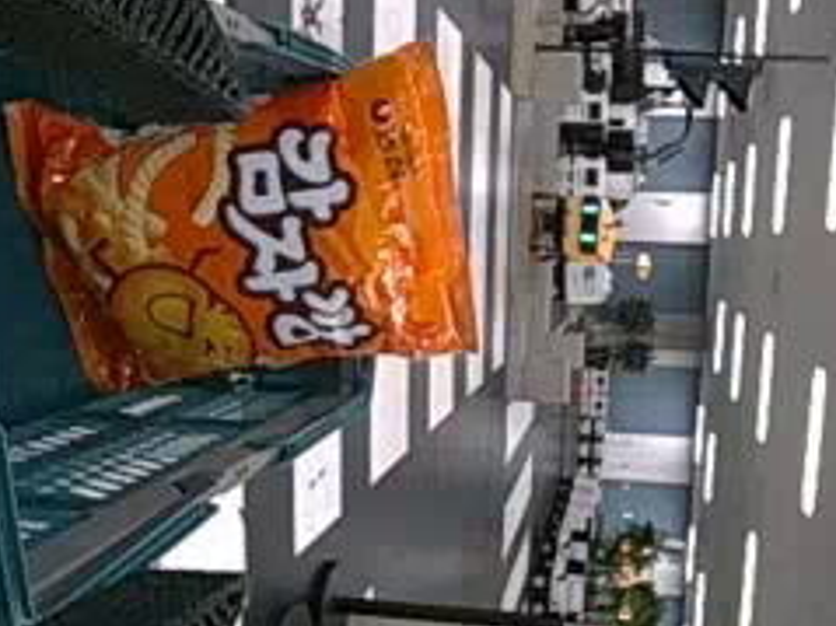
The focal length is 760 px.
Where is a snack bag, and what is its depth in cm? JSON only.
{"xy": [257, 239], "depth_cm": 38.4}
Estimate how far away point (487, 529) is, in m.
6.148
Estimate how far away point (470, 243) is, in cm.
486.7
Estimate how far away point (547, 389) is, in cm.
680.3
